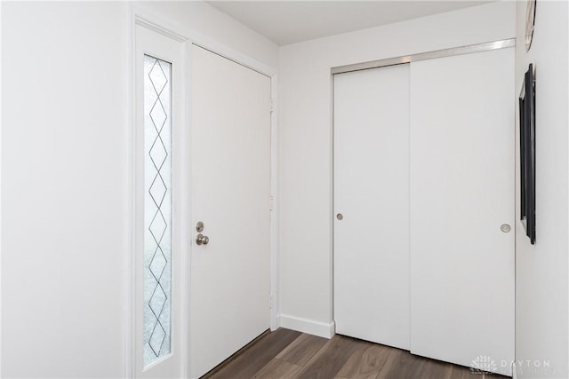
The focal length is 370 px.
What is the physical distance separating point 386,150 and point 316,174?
58 centimetres

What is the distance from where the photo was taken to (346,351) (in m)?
2.71

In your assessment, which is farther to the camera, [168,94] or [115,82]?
[168,94]

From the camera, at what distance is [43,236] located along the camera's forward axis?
58.6 inches

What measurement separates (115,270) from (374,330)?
1973 millimetres

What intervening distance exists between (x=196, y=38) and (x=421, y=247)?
2026 millimetres

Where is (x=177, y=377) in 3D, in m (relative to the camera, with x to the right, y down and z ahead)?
(-0.64, 1.12, 2.18)

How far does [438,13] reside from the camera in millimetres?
2469

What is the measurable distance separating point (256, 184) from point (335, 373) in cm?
143

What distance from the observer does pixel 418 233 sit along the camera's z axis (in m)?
2.57

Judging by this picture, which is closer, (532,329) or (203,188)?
(532,329)

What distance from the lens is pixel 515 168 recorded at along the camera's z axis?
2.27m

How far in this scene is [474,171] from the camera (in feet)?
7.83

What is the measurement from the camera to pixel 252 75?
275cm

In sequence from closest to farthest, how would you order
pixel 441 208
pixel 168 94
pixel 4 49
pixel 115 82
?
pixel 4 49, pixel 115 82, pixel 168 94, pixel 441 208

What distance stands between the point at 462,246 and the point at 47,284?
7.74ft

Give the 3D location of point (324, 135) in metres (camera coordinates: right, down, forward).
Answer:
(0.31, -0.43, 2.91)

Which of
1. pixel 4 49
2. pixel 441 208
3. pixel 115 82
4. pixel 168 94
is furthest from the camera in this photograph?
pixel 441 208

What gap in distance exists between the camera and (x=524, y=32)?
1714 millimetres

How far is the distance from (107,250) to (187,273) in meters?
0.55

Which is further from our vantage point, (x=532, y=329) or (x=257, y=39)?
(x=257, y=39)

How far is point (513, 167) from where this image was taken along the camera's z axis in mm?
2281

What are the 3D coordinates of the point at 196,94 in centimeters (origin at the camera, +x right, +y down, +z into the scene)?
(-54, -58, 223)
